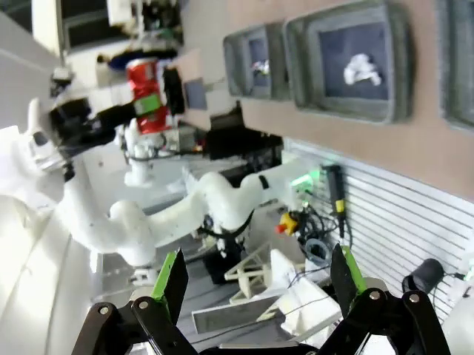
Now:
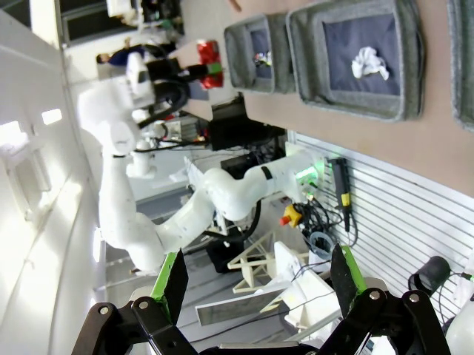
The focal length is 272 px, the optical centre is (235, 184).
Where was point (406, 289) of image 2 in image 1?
[402, 293]
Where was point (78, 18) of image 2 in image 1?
[79, 26]
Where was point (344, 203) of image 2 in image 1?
[339, 210]
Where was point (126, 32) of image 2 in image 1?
[126, 41]
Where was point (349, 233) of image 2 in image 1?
[343, 239]
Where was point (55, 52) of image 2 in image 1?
[56, 60]
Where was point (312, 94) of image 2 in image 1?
[307, 101]
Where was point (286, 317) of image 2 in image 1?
[282, 325]
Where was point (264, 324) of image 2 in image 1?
[260, 332]
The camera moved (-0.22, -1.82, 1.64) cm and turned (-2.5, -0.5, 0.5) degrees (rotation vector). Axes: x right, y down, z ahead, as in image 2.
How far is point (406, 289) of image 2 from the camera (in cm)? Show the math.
Same point in image 1: (402, 293)
Lens distortion: too large to triangulate
Estimated depth ≈ 67.0 cm
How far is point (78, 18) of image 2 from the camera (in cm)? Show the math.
Same point in image 1: (79, 26)
Lens distortion: too large to triangulate
Estimated depth ≈ 446.9 cm
